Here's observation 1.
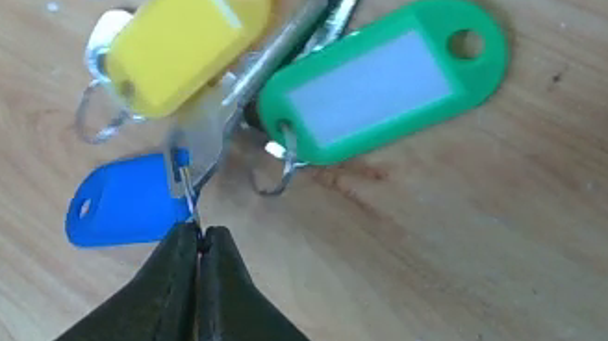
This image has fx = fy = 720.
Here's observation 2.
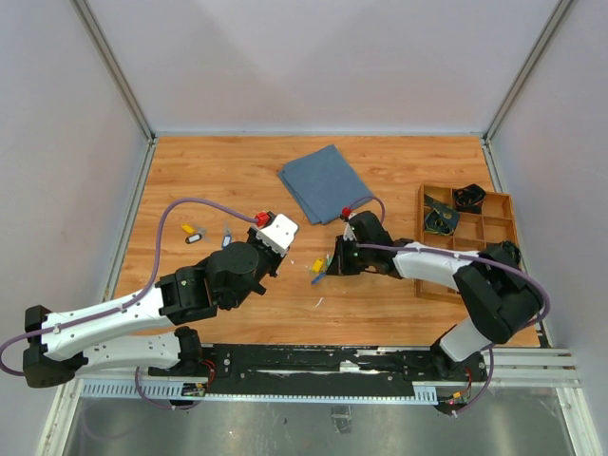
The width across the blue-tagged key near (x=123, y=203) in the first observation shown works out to 21 millimetres.
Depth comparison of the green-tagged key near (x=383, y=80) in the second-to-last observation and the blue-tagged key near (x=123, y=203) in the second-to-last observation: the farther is the blue-tagged key.
